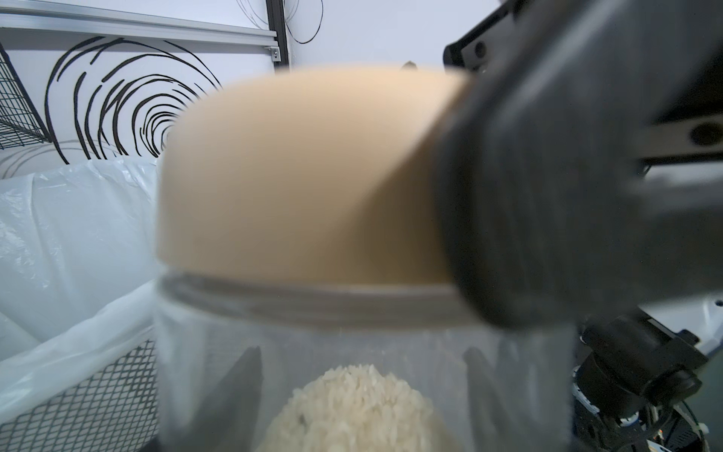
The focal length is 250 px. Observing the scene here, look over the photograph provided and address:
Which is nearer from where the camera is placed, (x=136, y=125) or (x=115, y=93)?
(x=115, y=93)

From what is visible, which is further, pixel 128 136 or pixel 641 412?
pixel 128 136

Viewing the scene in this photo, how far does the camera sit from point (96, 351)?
93 millimetres

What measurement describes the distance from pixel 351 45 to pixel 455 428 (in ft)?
2.291

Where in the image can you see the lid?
[298,176]

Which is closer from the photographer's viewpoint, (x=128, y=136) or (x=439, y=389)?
(x=439, y=389)

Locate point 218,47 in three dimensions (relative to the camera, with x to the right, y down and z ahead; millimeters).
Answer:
(-306, -372, 549)

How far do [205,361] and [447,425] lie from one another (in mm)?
65

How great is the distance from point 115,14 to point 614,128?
60.5 centimetres

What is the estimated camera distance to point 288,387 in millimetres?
78

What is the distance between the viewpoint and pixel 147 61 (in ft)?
1.481

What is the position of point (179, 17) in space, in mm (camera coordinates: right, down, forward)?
(-337, -373, 473)

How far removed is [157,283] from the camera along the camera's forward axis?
3.49 inches

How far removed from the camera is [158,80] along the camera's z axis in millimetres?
472

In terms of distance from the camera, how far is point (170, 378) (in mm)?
65

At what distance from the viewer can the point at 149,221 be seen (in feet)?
0.902

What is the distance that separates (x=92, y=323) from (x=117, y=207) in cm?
23.2

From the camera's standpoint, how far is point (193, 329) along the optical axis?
7.2cm
